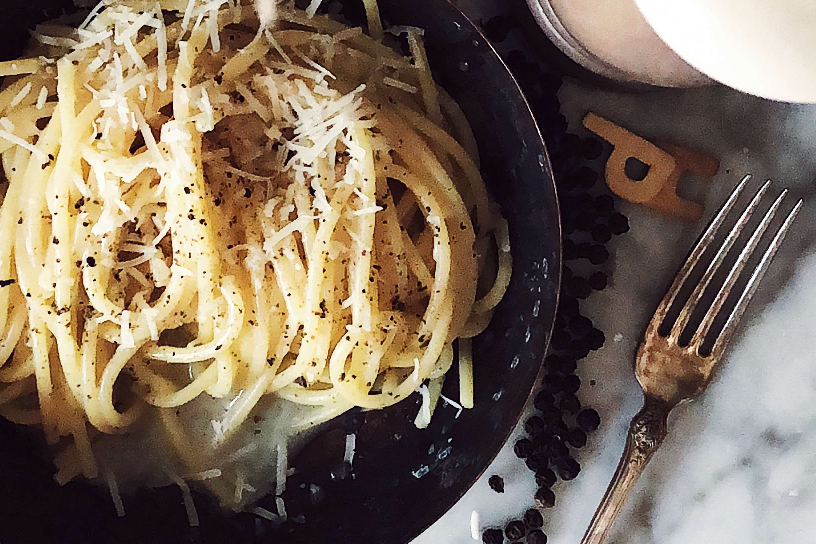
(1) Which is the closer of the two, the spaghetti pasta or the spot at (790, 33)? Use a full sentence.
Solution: In the depth comparison of the spaghetti pasta and the spot at (790, 33), the closer one is the spot at (790, 33).
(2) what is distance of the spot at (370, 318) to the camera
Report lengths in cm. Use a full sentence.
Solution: Relative to the camera, the spot at (370, 318) sits at a depth of 43.2 cm.
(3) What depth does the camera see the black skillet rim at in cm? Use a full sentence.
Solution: The black skillet rim has a depth from the camera of 43.4 cm.
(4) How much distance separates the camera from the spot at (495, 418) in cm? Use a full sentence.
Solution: The spot at (495, 418) has a depth from the camera of 43.8 cm.
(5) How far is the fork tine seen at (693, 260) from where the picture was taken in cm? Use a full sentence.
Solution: In camera coordinates, the fork tine seen at (693, 260) has a depth of 47.3 cm.
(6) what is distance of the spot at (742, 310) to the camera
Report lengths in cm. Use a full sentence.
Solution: The range from the camera to the spot at (742, 310) is 47.2 cm.
